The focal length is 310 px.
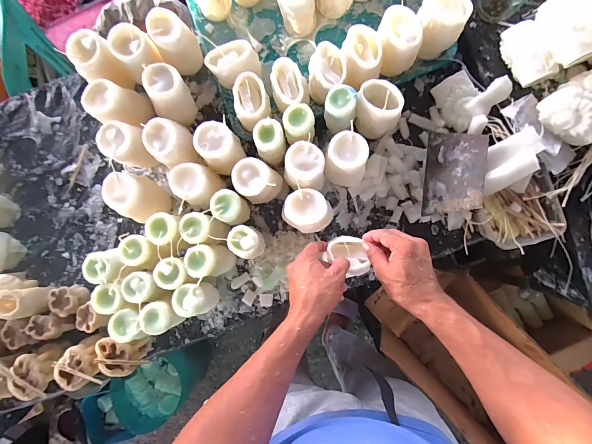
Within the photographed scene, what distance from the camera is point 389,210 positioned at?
23.03 inches

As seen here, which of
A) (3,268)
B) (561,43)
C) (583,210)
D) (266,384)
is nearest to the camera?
(266,384)

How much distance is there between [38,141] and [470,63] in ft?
2.78

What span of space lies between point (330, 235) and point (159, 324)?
0.33m

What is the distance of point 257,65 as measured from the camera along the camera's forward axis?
558 millimetres

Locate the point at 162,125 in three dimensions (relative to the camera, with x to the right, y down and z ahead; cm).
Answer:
(-21.7, -15.7, 50.5)

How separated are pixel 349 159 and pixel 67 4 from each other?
1.66m

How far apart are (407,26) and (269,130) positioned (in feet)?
0.91

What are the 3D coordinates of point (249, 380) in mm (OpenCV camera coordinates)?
(-54, 182, 360)

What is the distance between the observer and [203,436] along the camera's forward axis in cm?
31.7

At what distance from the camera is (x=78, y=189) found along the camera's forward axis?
24.53 inches

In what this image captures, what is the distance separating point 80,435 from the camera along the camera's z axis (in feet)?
3.49

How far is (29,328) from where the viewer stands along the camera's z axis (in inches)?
21.15

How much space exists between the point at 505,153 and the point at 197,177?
491 millimetres

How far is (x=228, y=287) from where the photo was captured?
594mm

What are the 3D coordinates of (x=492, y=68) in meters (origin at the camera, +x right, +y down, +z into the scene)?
(0.337, -0.264, 0.538)

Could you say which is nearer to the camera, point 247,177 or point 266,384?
point 266,384

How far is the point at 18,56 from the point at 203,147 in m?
0.53

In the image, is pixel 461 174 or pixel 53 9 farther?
pixel 53 9

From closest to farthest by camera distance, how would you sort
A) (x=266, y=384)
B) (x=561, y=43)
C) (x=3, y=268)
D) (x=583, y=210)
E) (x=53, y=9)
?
(x=266, y=384), (x=561, y=43), (x=583, y=210), (x=3, y=268), (x=53, y=9)

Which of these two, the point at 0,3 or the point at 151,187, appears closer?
the point at 151,187

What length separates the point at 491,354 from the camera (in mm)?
363

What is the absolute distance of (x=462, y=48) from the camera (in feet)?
1.85
